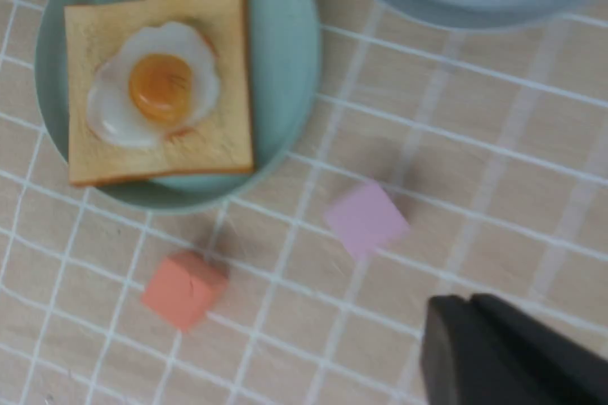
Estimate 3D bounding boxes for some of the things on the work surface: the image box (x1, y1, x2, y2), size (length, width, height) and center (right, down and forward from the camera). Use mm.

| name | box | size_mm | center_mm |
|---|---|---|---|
| orange cube | [141, 251, 227, 331] | [39, 38, 35] | [-71, 54, 317] |

